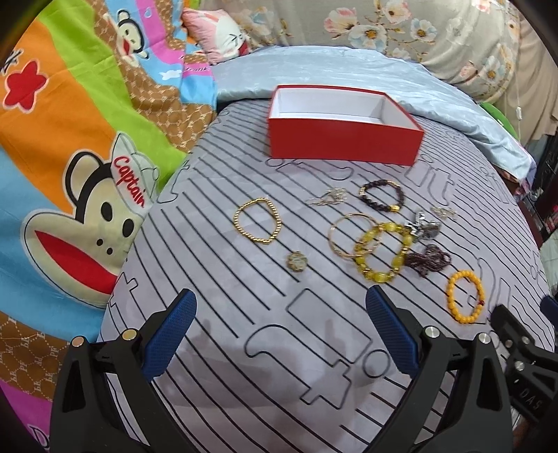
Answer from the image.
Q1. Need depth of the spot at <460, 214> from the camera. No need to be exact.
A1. 9 inches.

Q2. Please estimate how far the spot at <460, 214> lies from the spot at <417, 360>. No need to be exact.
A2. 11 inches.

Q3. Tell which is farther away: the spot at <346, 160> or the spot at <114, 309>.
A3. The spot at <346, 160>.

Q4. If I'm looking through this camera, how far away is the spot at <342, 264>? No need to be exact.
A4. 8 inches.

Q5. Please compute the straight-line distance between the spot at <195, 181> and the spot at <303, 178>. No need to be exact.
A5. 6 inches.

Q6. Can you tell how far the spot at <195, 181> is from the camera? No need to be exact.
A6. 11 inches.

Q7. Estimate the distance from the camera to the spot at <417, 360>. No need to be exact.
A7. 2 inches.

